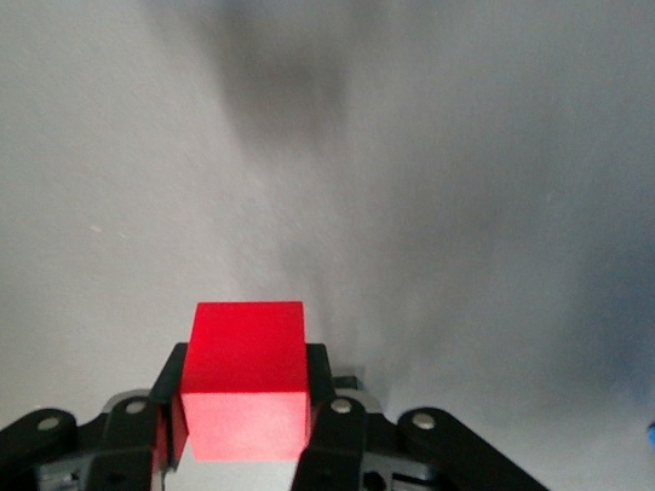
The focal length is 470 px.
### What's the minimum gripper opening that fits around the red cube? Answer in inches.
I'd put it at 1.4 inches.

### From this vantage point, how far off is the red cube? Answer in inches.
5.1 inches.

